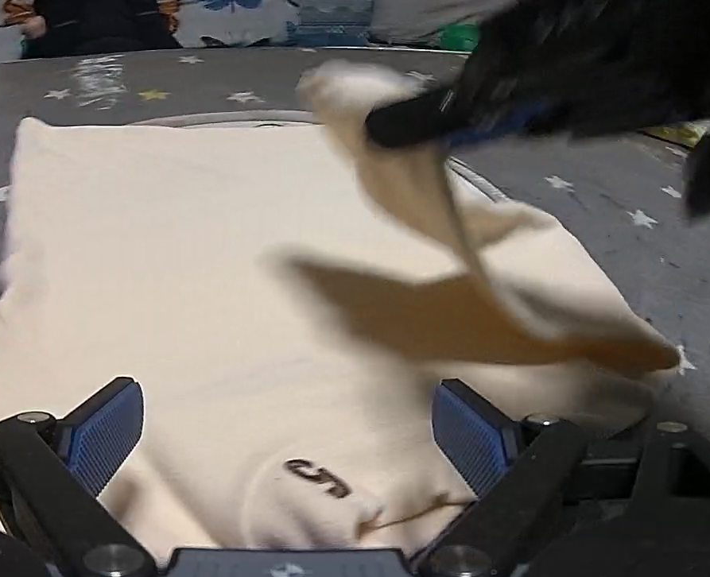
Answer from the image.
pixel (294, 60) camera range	563 millimetres
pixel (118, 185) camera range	320 millimetres
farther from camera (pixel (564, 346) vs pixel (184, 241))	pixel (184, 241)
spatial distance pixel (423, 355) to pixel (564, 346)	64 millimetres
